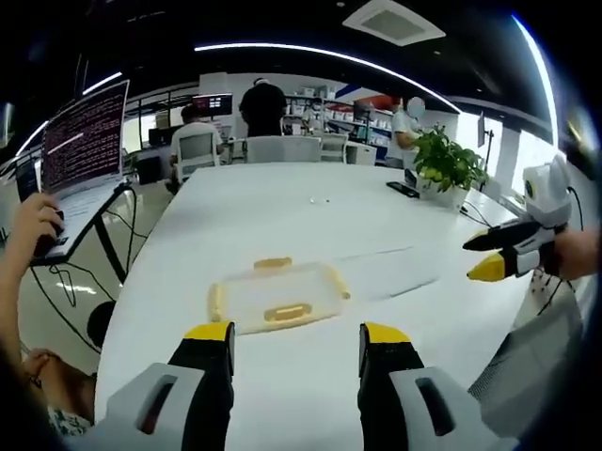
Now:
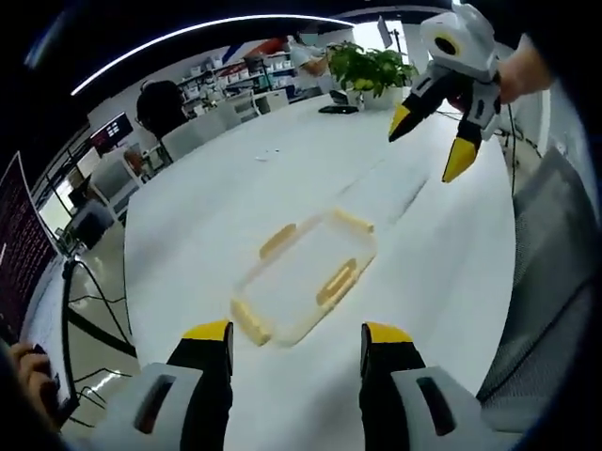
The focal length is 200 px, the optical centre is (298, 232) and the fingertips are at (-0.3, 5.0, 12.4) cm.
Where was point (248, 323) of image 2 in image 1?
[213, 302]
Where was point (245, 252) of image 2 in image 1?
[248, 260]
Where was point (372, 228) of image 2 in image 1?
[347, 296]
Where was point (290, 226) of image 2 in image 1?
[286, 259]
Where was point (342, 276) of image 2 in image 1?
[293, 311]
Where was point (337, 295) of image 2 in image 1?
[283, 322]
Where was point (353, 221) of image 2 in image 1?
[336, 281]
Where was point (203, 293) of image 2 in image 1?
[200, 268]
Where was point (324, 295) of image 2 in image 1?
[271, 315]
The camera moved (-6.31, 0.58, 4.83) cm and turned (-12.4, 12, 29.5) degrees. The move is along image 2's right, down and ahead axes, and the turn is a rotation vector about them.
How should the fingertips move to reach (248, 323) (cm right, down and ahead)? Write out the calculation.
Match in image 1: (213, 302)
Lens distortion: large, but it has little effect on this depth
Without the rotation = (213, 302) rotated by (12.4, -12, -29.5) degrees = (206, 305)
Shift in x = 206 - 248 = -42 px
Pixels from centre = 206 - 298 = -92 px
Depth = (focal length * move right - pixels from centre * move ahead) / shift = (200 * (-6.31) - (-92) * 4.83) / (-42) = (-1262 - (-444.36)) / (-42) = -817.64 / (-42) = 19.5 cm
Right of the camera: about -5.4 cm
Down from the camera: about 9.9 cm
From the fingertips = (right, down, depth) - fingertips = (-5.4, 9.9, 19.5) - (-0.3, 5.0, 12.4) = (-5.1, 4.9, 7.1) cm
Between the fingers? no
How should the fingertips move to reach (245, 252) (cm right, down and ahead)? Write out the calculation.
Match in image 1: (248, 260)
Lens distortion: small
Without the rotation = (248, 260) rotated by (12.4, -12, -29.5) degrees = (215, 252)
Shift in x = 215 - 245 = -30 px
Pixels from centre = 215 - 298 = -83 px
Depth = (focal length * move right - pixels from centre * move ahead) / shift = (200 * (-6.31) - (-83) * 4.83) / (-30) = (-1262 - (-400.89)) / (-30) = -861.11 / (-30) = 28.7 cm
Right of the camera: about -7.8 cm
Down from the camera: about 2.9 cm
From the fingertips = (right, down, depth) - fingertips = (-7.8, 2.9, 28.7) - (-0.3, 5.0, 12.4) = (-7.5, -2.1, 16.3) cm
Between the fingers? no
